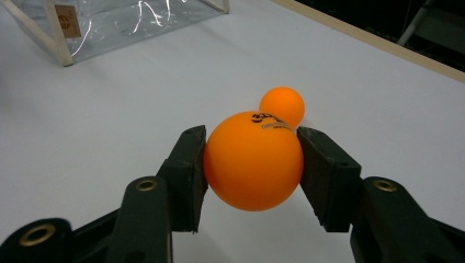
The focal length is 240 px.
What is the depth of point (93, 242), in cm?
6.4
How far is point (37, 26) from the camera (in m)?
0.288
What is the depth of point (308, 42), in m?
0.339
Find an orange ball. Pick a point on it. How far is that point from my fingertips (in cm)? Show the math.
Where the fingertips would meet: pixel (250, 149), depth ≈ 11.2 cm
Orange ball: pixel (252, 161), depth ≈ 7.8 cm
Ahead = object depth - fingertip depth = 7.8 - 11.2 = -3.4 cm
Right of the fingertips ≈ -0.2 cm
Down from the fingertips ≈ 0.2 cm
Distance = √(ahead² + right² + down²) = √((-3.4)² + (-0.2)² + 0.2²) = 3.4 cm
